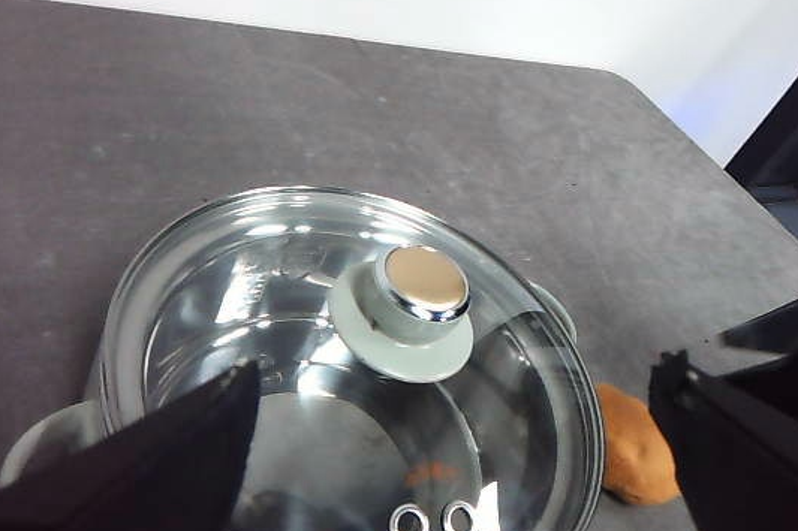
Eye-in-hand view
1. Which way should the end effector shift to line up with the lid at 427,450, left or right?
For the lid, it's left.
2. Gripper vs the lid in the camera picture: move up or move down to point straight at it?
Down, in its own frame.
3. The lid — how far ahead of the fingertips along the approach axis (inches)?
Roughly 9.3 inches.
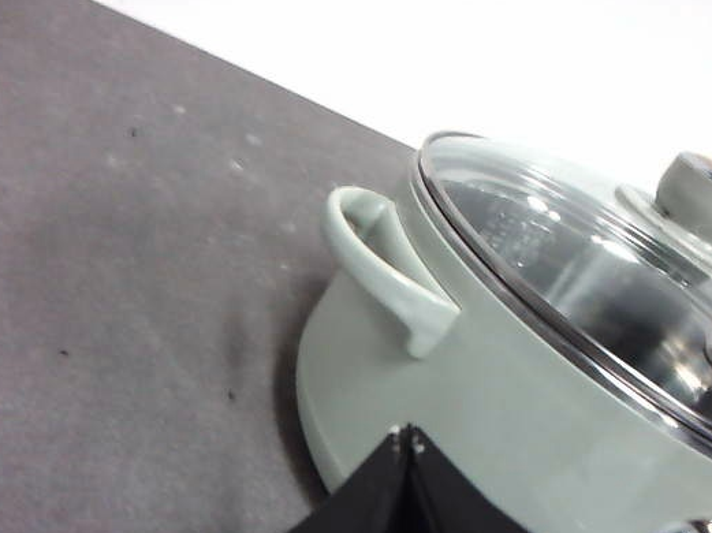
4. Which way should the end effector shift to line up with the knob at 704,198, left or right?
For the knob at 704,198, it's right.
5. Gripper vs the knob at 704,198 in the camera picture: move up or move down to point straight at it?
Up, in its own frame.
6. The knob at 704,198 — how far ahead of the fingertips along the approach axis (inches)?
Roughly 5.4 inches.
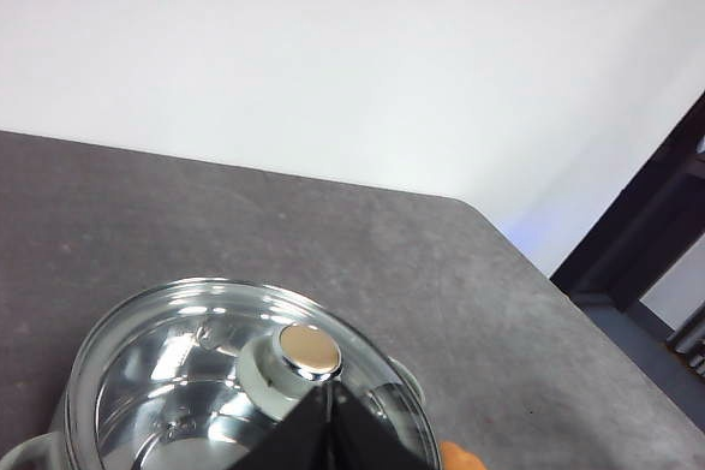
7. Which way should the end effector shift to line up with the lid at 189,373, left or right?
For the lid, it's left.
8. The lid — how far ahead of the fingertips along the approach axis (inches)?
Roughly 9.5 inches.
